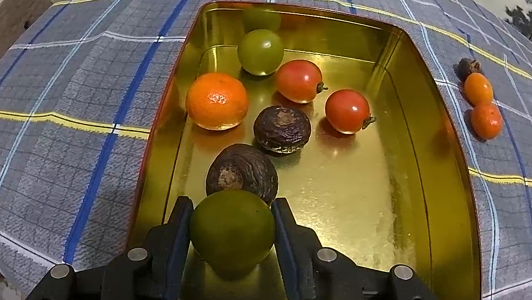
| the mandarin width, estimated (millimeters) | 40 |
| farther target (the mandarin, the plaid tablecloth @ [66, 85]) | plaid tablecloth |
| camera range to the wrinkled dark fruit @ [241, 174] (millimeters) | 134 |
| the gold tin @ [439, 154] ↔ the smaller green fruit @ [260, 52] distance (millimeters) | 147 |
